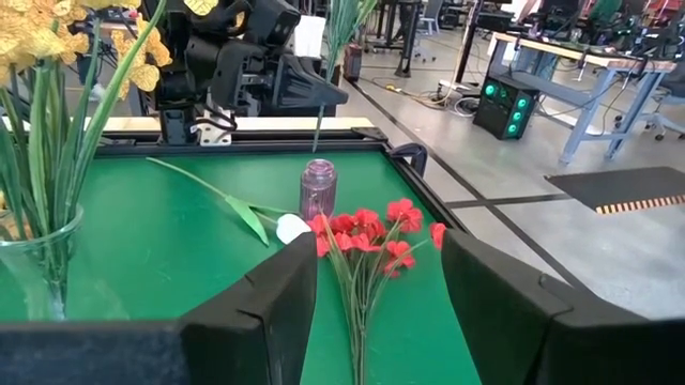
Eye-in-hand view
width of the small purple bottle in scene	0.042 m
the small purple bottle camera range	0.422 m
the small purple bottle measured length	0.069 m
